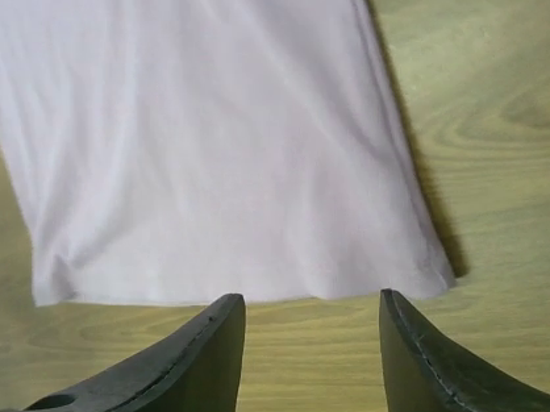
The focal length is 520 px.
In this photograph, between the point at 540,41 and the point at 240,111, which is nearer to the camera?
the point at 540,41

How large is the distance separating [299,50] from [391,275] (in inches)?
4.67

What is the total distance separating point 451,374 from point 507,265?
0.501 feet

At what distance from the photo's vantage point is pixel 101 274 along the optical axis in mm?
444

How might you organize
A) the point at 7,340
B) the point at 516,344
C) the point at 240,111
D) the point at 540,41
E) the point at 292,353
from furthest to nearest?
the point at 7,340 > the point at 292,353 > the point at 240,111 > the point at 516,344 > the point at 540,41

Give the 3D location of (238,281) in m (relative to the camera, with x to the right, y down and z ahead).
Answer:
(-0.023, 0.048, 0.334)

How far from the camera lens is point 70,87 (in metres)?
0.381

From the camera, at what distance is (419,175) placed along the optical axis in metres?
0.231

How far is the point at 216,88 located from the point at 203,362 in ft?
0.706

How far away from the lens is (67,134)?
40.3 centimetres

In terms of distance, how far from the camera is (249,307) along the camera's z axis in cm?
33.7

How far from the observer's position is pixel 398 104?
0.745 feet

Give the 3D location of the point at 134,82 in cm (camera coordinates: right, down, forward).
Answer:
(-8.5, -7.6, 33.4)

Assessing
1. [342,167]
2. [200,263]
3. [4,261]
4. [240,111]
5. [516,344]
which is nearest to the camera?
[516,344]

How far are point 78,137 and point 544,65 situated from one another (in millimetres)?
321

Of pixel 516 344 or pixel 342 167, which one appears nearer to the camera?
pixel 516 344

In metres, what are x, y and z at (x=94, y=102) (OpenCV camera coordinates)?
(-0.121, -0.070, 0.369)

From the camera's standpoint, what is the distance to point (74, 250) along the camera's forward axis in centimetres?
46.3

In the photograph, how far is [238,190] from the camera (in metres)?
0.308

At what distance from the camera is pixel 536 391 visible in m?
0.073

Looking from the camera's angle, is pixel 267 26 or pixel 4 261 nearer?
pixel 267 26

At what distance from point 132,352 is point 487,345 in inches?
12.75

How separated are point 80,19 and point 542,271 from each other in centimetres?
31.0
